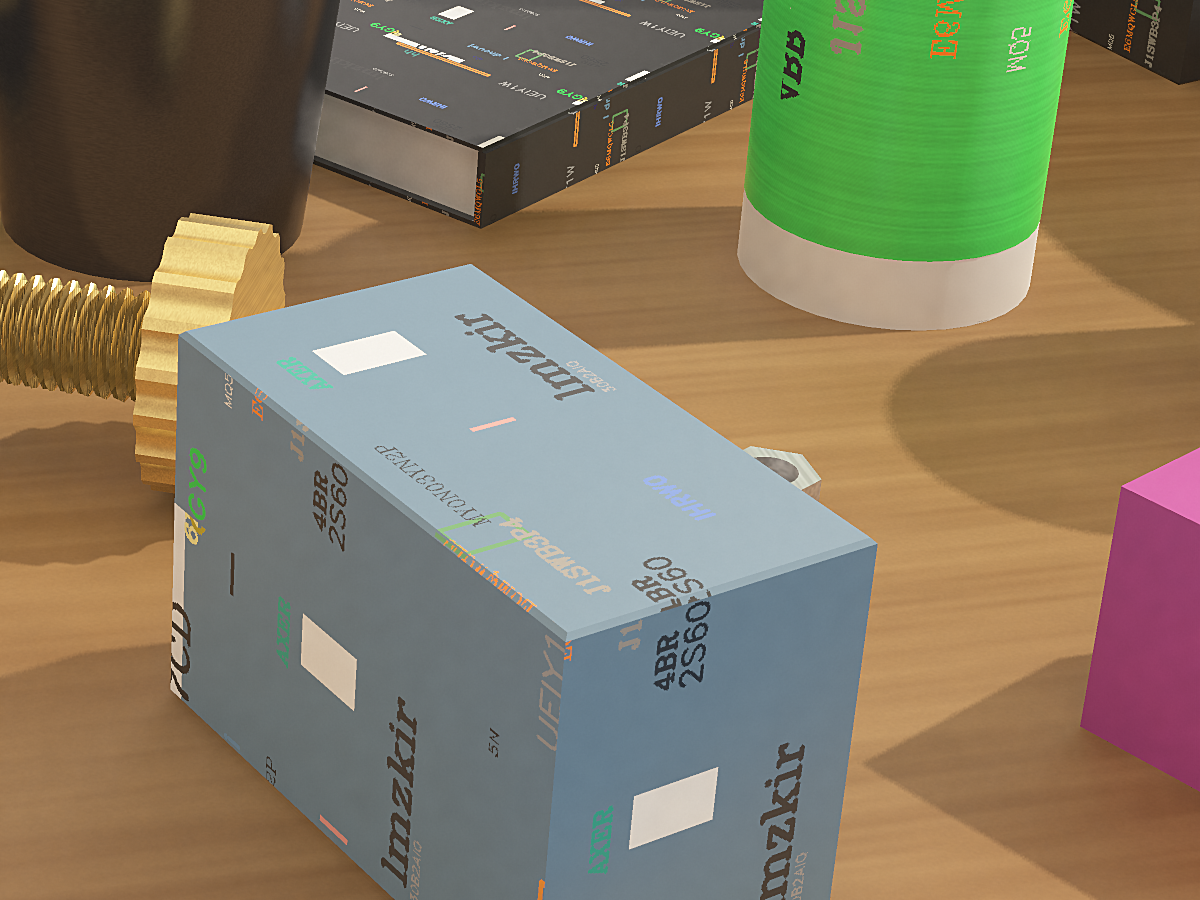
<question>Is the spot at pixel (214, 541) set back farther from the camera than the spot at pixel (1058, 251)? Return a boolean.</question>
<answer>false</answer>
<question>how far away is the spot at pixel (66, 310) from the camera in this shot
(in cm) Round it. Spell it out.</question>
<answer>fifty-eight centimetres</answer>
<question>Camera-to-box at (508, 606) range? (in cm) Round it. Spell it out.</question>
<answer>forty-five centimetres</answer>
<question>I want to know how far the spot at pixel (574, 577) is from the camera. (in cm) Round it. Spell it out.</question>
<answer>forty-five centimetres</answer>
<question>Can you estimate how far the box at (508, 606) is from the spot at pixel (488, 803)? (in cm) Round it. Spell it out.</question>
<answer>three centimetres</answer>
